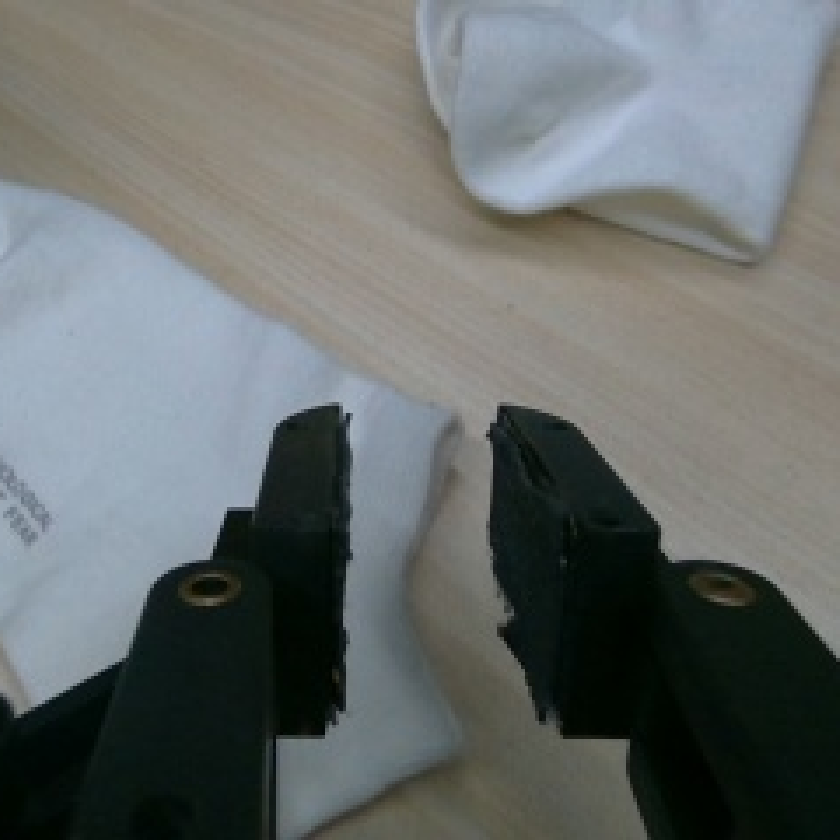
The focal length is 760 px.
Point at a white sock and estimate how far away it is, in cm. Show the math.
Position in the image: (50, 390)
Opposite edges: (26, 687), (247, 310)
Size in the image = √((247 - 26)² + (687 - 310)²) = 437 px
Physical size ≈ 8.6 cm
Distance from the camera = focal length × physical size / size in the image = 760 × 8.6 / 437 = 15.0 cm
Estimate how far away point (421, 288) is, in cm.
17.0
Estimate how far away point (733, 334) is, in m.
0.157
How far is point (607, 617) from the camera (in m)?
0.070
